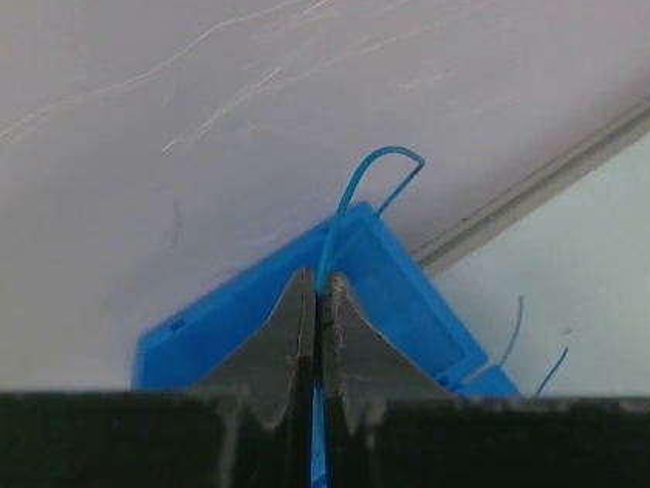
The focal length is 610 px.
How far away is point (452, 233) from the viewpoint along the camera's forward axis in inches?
22.65

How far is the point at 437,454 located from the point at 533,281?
53.5 centimetres

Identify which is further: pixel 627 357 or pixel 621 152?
pixel 621 152

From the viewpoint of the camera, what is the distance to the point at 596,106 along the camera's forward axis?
1.905 ft

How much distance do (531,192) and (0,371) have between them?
472mm

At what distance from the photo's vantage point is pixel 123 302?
415mm

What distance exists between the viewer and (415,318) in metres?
0.452

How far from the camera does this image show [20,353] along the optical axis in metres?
0.396

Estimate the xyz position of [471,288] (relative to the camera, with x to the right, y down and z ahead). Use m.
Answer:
(0.131, 0.039, 0.541)

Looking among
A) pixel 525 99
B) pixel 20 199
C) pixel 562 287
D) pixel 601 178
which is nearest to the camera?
pixel 20 199

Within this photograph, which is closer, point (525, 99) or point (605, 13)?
point (605, 13)

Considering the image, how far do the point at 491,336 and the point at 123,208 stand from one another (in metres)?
0.329

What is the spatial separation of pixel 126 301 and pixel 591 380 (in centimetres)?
36.9

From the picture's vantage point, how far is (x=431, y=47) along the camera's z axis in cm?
37.7

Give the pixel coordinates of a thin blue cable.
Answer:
(345, 199)

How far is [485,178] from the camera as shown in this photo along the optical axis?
22.51 inches

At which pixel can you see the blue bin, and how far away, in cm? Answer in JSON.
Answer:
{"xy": [400, 284], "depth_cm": 44.6}

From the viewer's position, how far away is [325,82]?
35.1cm

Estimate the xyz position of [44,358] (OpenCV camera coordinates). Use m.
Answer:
(-0.191, 0.078, 0.415)
